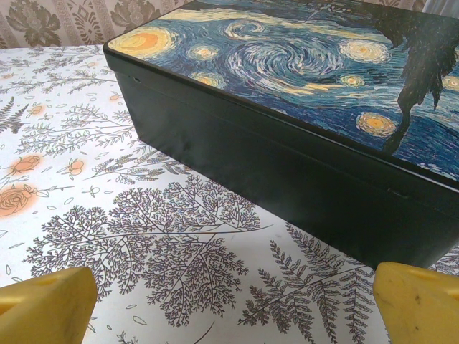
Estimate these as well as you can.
Sideways direction for the painted lid to reach alignment with the gripper, in image terms: left.
In the image, the sideways direction away from the box seen at (314, 107) for the gripper is left.
